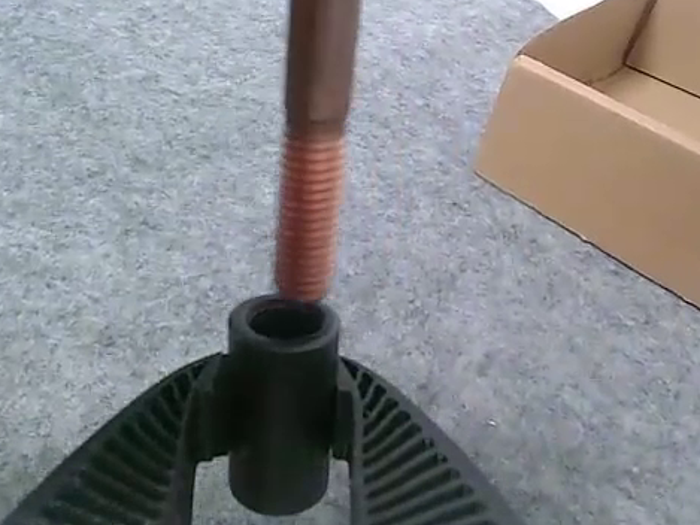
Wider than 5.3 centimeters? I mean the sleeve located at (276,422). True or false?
false
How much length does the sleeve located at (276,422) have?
about 4.2 centimeters
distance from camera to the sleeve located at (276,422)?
about 11.8 centimeters
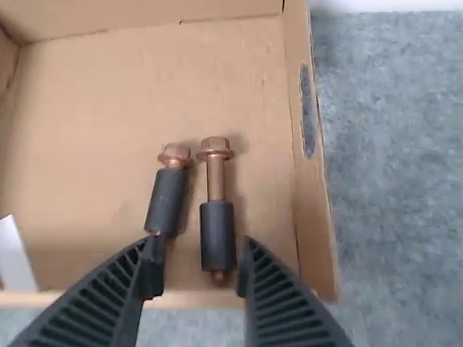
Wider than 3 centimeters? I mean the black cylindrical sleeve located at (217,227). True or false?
false
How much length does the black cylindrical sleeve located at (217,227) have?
about 3.5 centimeters
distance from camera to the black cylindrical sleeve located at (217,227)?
about 20.3 centimeters
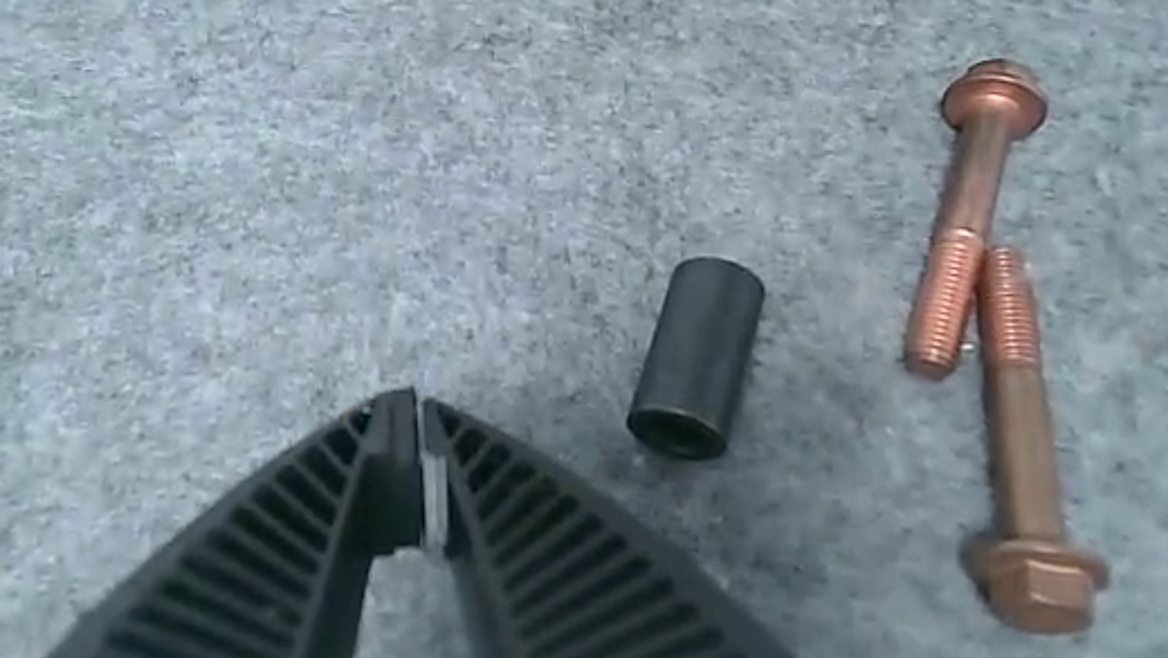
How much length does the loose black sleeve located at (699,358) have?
about 3.8 centimeters
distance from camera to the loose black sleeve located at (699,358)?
about 18.0 centimeters
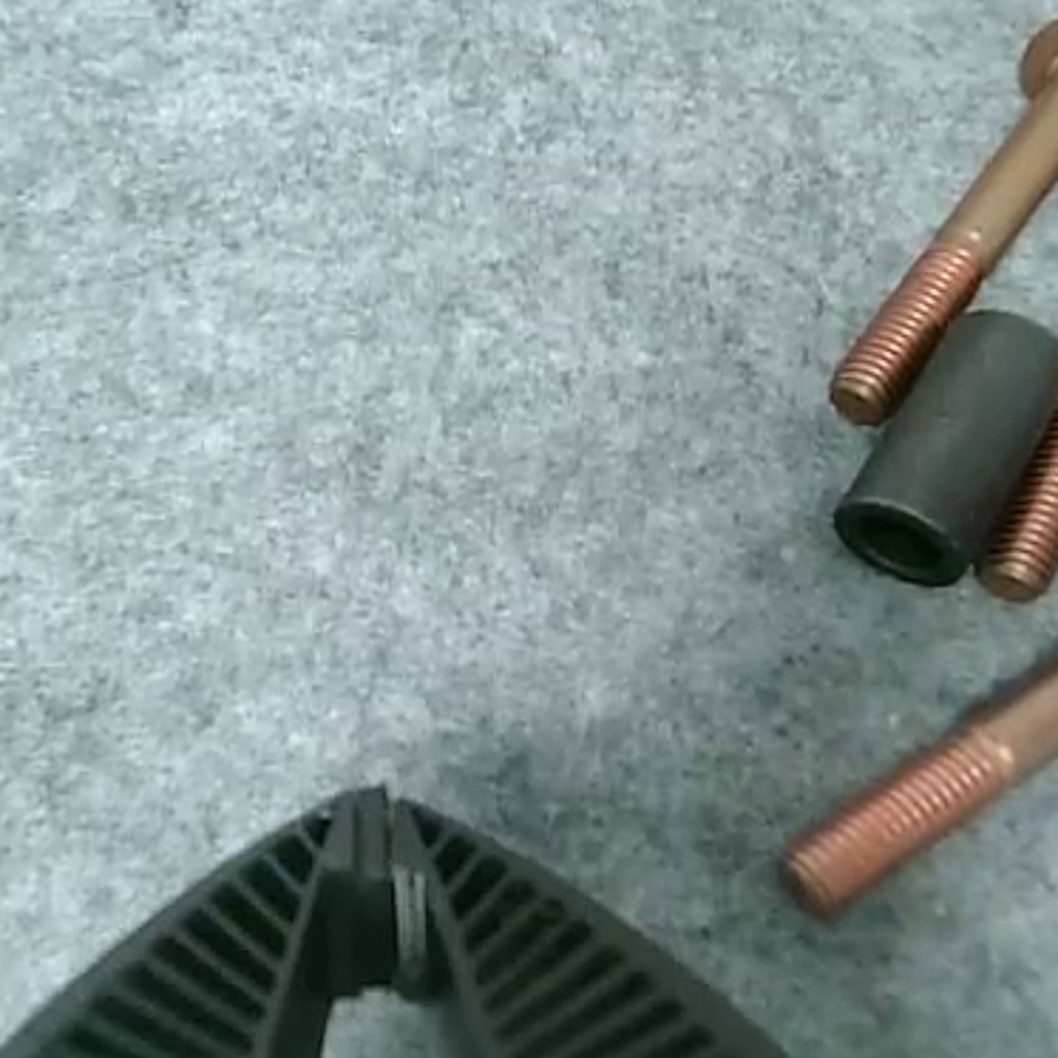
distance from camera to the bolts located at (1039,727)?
about 15.4 centimeters
